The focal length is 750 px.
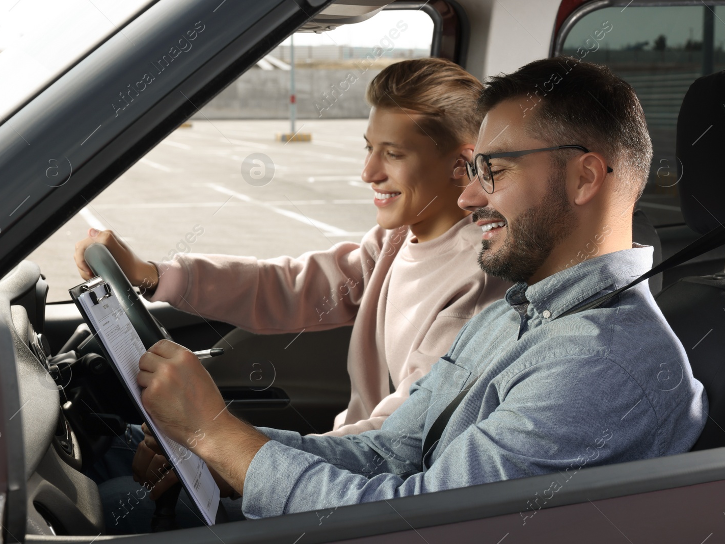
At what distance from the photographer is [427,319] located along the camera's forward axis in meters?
1.93

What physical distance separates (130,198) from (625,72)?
35.4 feet

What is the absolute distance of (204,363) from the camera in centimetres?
248

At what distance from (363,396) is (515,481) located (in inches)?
45.6

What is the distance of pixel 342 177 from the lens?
15.1 metres

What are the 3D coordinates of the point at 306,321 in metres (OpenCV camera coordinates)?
(-0.18, 0.16, 2.38)

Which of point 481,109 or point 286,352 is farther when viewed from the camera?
point 286,352

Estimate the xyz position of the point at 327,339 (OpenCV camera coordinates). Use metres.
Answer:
(-0.12, 0.23, 2.60)

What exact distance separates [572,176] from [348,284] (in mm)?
1072

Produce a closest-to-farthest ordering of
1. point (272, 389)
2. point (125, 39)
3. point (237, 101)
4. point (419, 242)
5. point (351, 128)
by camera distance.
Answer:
point (125, 39)
point (419, 242)
point (272, 389)
point (237, 101)
point (351, 128)

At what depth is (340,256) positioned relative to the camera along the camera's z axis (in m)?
2.42

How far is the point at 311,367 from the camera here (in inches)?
102

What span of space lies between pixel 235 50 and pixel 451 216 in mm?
1231

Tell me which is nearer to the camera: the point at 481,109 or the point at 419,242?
the point at 481,109

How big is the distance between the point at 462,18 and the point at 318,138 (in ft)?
72.3

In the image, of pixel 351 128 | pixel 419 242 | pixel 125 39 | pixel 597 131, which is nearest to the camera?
pixel 125 39

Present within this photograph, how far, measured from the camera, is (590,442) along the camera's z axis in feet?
3.74

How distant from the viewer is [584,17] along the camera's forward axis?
7.45ft

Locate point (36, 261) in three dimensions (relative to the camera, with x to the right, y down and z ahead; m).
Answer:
(-0.88, -0.03, 2.02)

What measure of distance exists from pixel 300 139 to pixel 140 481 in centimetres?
2176

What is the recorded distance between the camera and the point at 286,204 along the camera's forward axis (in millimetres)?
12137

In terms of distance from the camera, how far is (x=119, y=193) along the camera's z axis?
12535 millimetres

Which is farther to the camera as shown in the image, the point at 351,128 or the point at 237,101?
the point at 351,128
